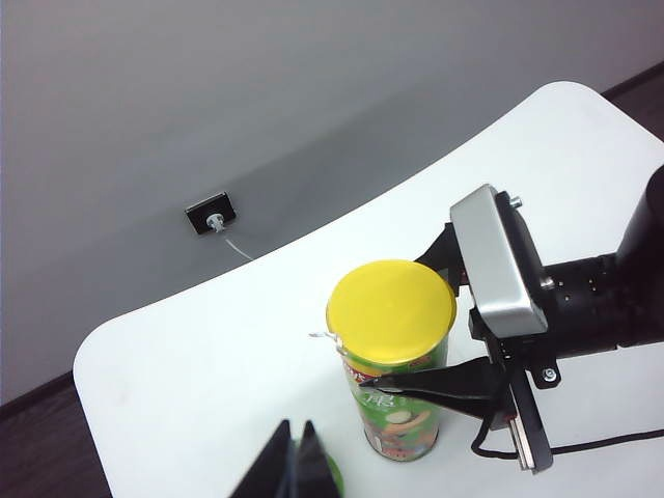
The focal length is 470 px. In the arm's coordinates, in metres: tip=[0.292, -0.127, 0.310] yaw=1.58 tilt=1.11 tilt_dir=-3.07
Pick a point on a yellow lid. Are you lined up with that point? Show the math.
Yellow lid: pixel (392, 306)
Going straight down, the gripper lands: below the image
Gap right in the image ≈ 0.021 m
Gap up in the image ≈ 0.108 m
Image right, in the arm's axes = (cos(yaw), sin(yaw)) = (cos(1.58), sin(1.58)) = (-0.009, 1.000)
Image up, in the arm's axes = (-sin(yaw), cos(yaw)) = (-1.000, -0.009)
Move = gap right * image right + gap up * image up = 0.021 * (-0.009, 1.000) + 0.108 * (-1.000, -0.009) = (-0.108, 0.020) m
New position = tip + move = (0.292, -0.127) + (-0.108, 0.020) = (0.184, -0.107) m
Length of the move = sqrt((-0.108)^2 + 0.020^2) = 0.110 m
Lined up (within 0.02 m)? 0.110 >= 0.02, so no
